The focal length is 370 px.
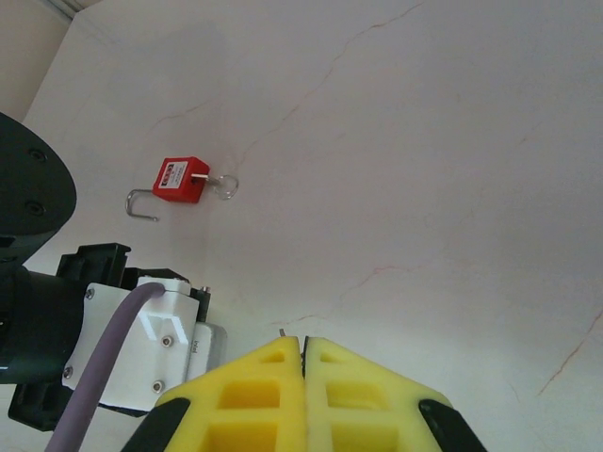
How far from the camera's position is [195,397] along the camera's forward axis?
0.209ft

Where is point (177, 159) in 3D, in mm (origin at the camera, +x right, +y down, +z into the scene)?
(-114, -62, 346)

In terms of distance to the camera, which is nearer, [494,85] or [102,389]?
[102,389]

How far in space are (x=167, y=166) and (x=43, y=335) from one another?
205 millimetres

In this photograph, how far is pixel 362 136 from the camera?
0.277 meters

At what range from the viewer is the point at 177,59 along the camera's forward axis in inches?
17.97

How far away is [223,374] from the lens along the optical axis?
72 mm

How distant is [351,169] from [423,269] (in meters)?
0.092

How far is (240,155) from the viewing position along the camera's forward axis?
1.102 ft

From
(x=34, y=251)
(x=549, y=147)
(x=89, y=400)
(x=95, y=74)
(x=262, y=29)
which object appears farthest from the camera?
(x=95, y=74)

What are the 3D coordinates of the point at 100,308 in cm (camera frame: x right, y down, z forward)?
(-10.6, 4.4, 19.6)

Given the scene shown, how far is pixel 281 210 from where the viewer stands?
291 millimetres

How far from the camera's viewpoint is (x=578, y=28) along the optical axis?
0.226 meters

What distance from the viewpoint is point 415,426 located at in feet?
0.184

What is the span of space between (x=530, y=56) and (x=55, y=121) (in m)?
0.642

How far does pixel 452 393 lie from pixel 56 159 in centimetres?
21.4

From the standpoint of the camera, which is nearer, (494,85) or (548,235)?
(548,235)
